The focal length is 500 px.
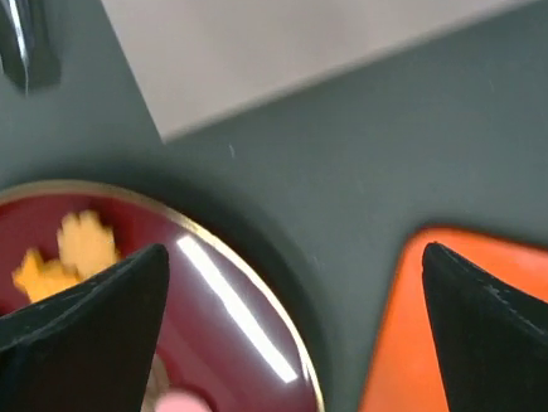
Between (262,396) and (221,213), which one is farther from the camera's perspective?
(262,396)

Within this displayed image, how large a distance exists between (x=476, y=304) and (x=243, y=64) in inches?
7.66

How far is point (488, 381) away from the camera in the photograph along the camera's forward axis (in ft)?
0.314

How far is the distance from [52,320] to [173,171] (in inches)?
8.91

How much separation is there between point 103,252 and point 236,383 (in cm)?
12.5

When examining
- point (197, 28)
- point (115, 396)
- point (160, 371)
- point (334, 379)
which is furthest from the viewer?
point (160, 371)

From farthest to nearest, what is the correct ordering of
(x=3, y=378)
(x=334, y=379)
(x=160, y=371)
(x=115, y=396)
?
(x=160, y=371)
(x=334, y=379)
(x=115, y=396)
(x=3, y=378)

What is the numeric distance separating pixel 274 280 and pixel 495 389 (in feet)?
0.747

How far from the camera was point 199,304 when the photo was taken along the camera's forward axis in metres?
0.332

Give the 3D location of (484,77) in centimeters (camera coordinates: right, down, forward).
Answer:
(10.9, -6.6, 24.5)

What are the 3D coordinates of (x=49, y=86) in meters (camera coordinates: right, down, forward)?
(-0.141, -0.075, 0.315)

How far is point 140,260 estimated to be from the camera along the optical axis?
127 mm

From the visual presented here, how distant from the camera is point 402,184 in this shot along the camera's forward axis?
0.902 feet

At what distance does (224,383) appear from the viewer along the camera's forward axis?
347 mm

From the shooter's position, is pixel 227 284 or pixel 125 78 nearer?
pixel 125 78

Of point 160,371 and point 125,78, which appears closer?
point 125,78

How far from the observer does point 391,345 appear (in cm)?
30.6

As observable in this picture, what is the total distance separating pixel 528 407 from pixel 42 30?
32.2 cm

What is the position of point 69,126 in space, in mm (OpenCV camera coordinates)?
(-130, -51, 321)

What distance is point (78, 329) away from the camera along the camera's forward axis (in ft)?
0.296

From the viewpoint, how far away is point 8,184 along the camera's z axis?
13.71 inches

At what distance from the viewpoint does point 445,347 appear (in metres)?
0.123
